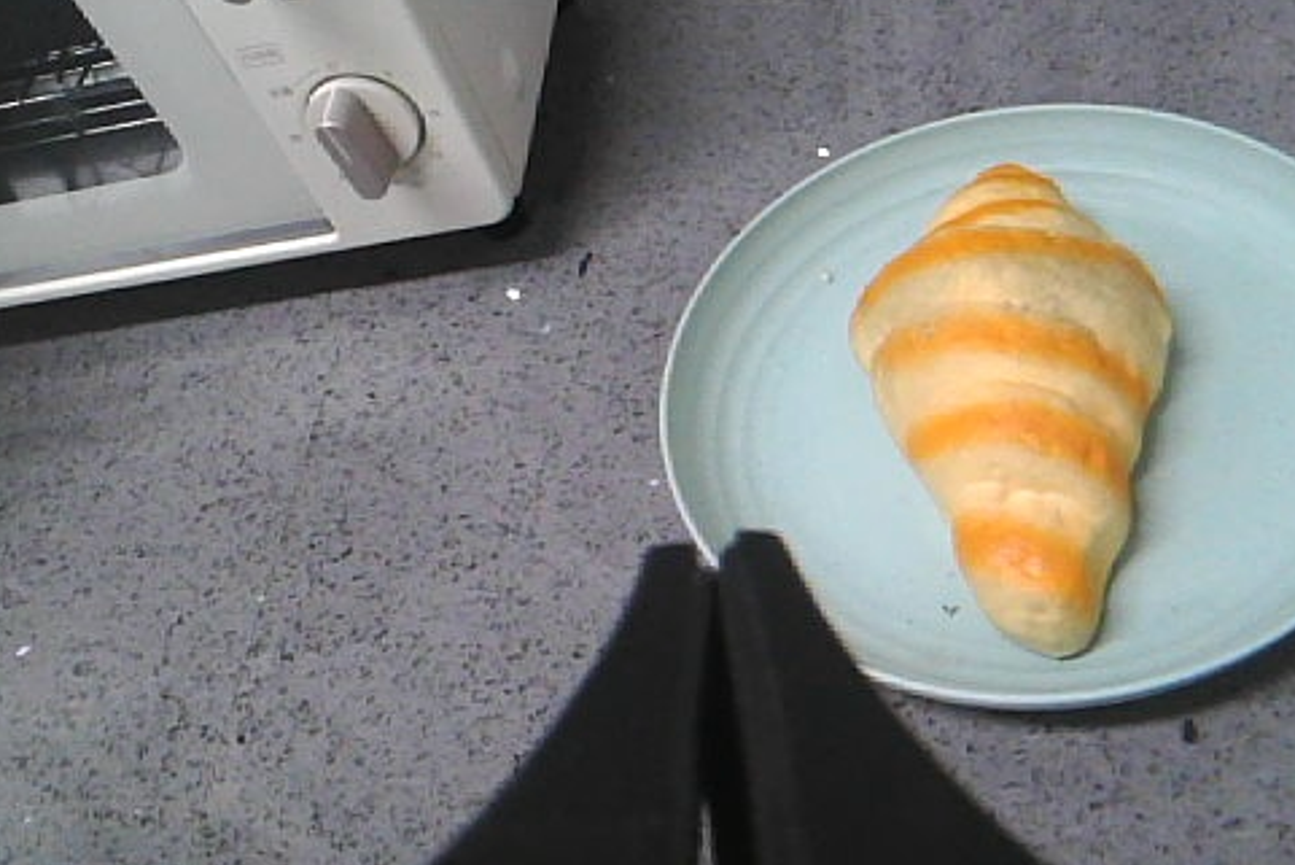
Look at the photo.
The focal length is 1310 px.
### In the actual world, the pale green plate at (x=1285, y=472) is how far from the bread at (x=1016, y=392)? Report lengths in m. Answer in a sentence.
The distance of the pale green plate from the bread is about 0.073 m.

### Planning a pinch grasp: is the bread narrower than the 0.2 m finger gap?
yes

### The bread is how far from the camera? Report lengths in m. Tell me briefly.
The depth of the bread is 0.321 m.

